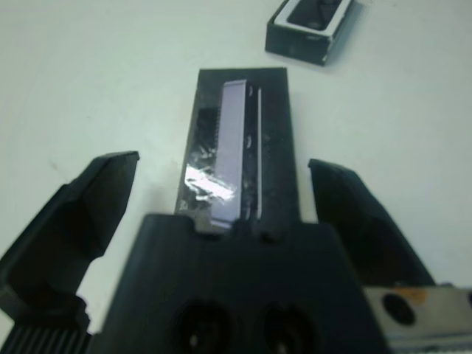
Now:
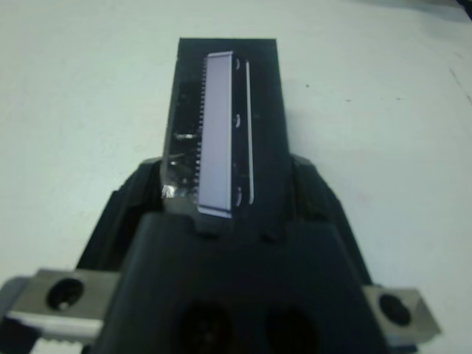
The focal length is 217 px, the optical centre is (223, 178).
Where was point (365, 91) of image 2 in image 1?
[442, 20]
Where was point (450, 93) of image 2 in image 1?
out of view
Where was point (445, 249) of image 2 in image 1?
[465, 116]
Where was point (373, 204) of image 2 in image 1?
[418, 77]
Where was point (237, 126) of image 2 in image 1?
moved
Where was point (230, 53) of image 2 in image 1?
moved
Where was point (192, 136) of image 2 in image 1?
moved
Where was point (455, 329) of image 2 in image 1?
[455, 158]
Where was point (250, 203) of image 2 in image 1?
moved
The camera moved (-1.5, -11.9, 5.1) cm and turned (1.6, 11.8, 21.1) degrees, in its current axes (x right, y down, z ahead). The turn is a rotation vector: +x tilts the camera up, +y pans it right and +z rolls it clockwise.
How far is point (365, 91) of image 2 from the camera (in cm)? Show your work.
In image 1: (442, 20)
Lens distortion: too large to triangulate
Depth by eye ≈ 16.0 cm
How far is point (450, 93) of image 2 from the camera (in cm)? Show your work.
In image 1: out of view, so can't triangulate
Depth by eye ≈ 15.4 cm
